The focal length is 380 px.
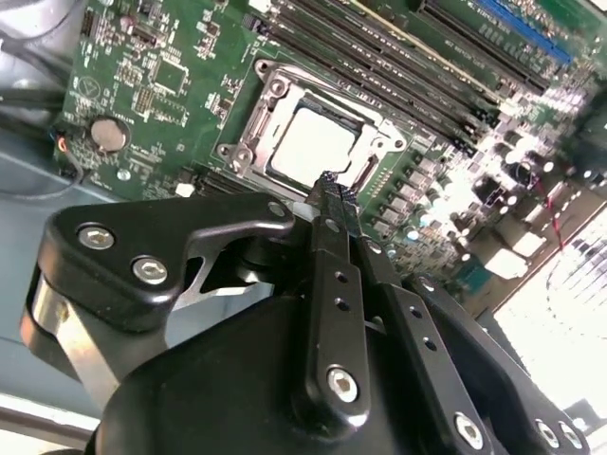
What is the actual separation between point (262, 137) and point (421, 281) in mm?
143

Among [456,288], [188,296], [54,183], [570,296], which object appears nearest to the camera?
[188,296]

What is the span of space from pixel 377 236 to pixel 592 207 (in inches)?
5.16

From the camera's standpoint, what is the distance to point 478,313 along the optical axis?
0.887ft

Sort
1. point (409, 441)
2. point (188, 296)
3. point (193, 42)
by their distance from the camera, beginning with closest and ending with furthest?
1. point (409, 441)
2. point (188, 296)
3. point (193, 42)

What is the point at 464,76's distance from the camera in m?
0.213

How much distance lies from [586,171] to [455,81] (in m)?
0.106

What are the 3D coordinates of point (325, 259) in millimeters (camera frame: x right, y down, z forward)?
(6, 9, 96)

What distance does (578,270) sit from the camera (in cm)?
31.3

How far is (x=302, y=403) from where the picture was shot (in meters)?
0.060

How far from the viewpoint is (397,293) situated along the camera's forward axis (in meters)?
0.097

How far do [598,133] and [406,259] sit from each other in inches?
5.53

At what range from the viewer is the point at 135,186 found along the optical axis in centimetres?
25.0

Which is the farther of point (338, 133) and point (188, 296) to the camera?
point (338, 133)

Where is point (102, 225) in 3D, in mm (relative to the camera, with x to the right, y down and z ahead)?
(-40, 0, 75)

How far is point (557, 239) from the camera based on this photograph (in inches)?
9.34

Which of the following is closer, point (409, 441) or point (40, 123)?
point (409, 441)

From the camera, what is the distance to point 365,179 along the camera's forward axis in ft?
0.789

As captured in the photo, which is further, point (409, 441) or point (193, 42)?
point (193, 42)

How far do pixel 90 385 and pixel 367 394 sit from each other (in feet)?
0.164

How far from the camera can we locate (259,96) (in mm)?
221

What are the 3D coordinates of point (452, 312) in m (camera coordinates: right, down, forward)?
(0.043, 0.025, 0.107)

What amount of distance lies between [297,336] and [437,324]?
0.047m
